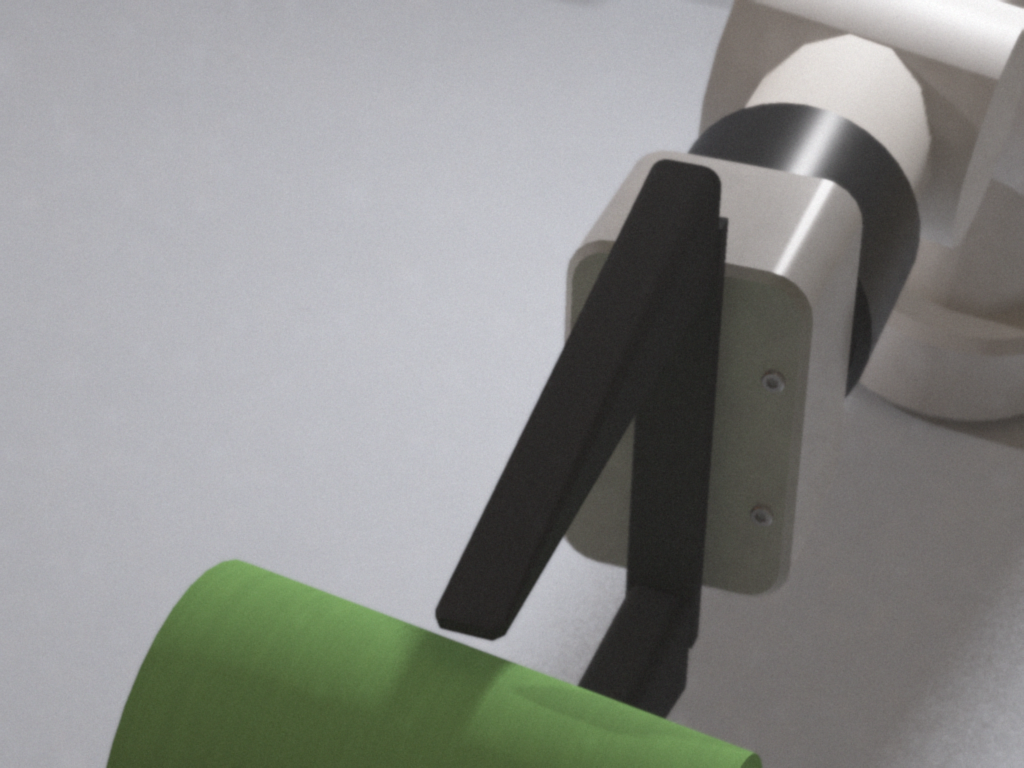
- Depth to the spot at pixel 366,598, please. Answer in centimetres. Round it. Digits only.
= 83
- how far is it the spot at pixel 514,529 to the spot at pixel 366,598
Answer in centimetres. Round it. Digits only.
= 35
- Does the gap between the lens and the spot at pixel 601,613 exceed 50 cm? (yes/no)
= yes
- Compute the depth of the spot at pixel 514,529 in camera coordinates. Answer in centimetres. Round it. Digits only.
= 48
